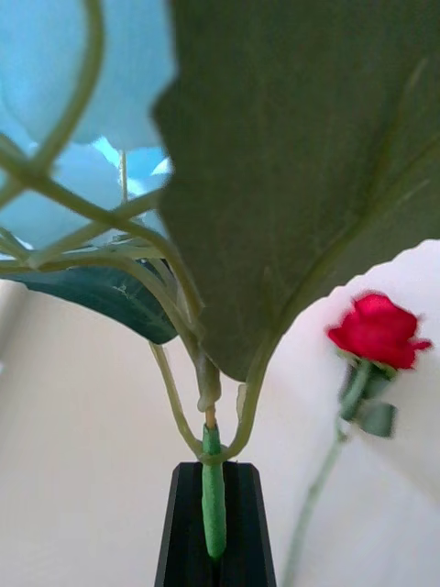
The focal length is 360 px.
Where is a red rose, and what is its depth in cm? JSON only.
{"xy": [373, 326], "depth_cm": 33.2}
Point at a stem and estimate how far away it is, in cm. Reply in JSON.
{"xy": [295, 548], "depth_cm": 35.9}
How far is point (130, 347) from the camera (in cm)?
35.3
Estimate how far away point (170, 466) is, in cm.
34.9
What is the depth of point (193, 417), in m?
0.35
